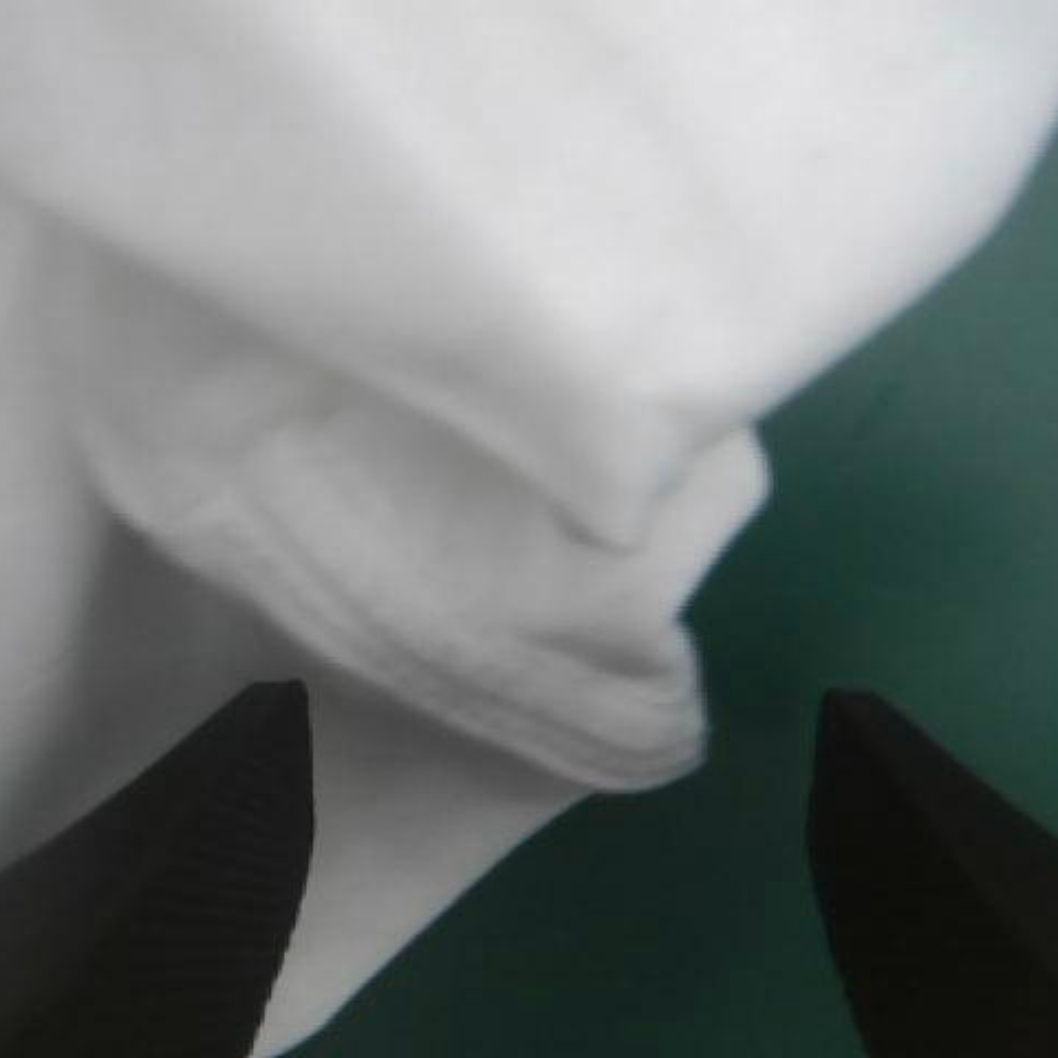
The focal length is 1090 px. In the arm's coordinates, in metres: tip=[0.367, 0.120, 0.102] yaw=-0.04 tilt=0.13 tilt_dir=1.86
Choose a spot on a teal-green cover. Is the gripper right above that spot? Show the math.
Teal-green cover: at (1006, 538)
Going straight down, the gripper lands at: (567, 701)
Gap right in the image ≈ 0.052 m
Gap up in the image ≈ 0.023 m
Image right, in the arm's axes = (cos(yaw), sin(yaw)) = (cos(-0.04), sin(-0.04)) = (0.999, -0.040)
Image up, in the arm's axes = (-sin(yaw), cos(yaw)) = (0.040, 0.999)
Move = gap right × image right + gap up × image up = 0.052 × (0.999, -0.040) + 0.023 × (0.040, 0.999) = (0.053, 0.021) m
Goal = tip + move = (0.367, 0.120) + (0.053, 0.021) = (0.420, 0.141) m
Length of the move = √(0.053² + 0.021²) = 0.057 m
Lined up (within 0.02 m)? 0.057 ≥ 0.02, so no
